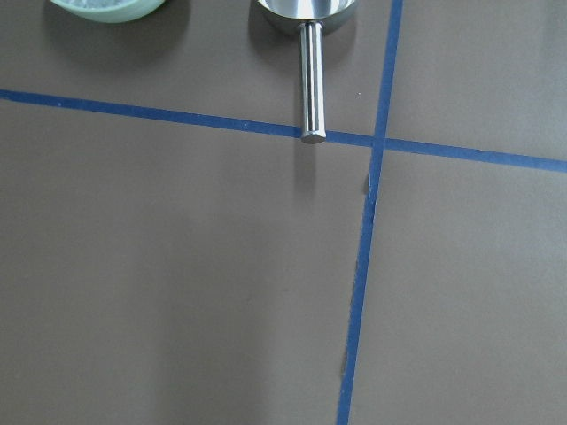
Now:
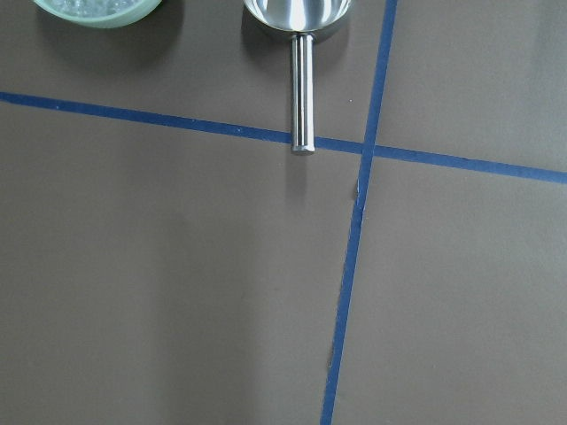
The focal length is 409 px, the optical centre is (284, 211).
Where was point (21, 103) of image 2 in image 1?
[23, 99]
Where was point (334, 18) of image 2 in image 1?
[343, 6]
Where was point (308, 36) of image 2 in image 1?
[317, 24]
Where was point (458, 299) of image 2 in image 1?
[479, 298]
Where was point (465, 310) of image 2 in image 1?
[487, 310]
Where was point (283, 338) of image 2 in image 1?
[294, 343]
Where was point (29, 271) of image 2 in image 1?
[23, 273]
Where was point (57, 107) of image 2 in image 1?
[59, 103]
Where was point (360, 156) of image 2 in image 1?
[370, 149]
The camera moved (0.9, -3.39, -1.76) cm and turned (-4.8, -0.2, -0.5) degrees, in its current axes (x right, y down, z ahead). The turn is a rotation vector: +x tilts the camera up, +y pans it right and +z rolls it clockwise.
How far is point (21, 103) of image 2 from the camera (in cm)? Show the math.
In image 1: (23, 99)
Lens distortion: small
Without the rotation = (23, 99) rotated by (4.8, 0.2, 0.5) degrees = (19, 59)
Disparity in y = 59 − 103 = -44 px
Pixels from centre = 59 − 211 = -152 px
Depth = (focal length × move down − pixels from centre × move ahead) / disparity = (409 × (-3.39) − (-152) × (-1.76)) / (-44) = (-1386.51 − 267.52) / (-44) = -1654.03 / (-44) = 37.6 cm
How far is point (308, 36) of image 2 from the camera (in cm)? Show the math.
In image 1: (317, 24)
Lens distortion: small
Without the rotation = (317, 24) rotated by (4.8, 0.2, 0.5) degrees = (322, -19)
Disparity in y = -19 − 36 = -55 px
Pixels from centre = -19 − 211 = -230 px
Depth = (focal length × move down − pixels from centre × move ahead) / disparity = (409 × (-3.39) − (-230) × (-1.76)) / (-55) = (-1386.51 − 404.8) / (-55) = -1791.31 / (-55) = 32.6 cm
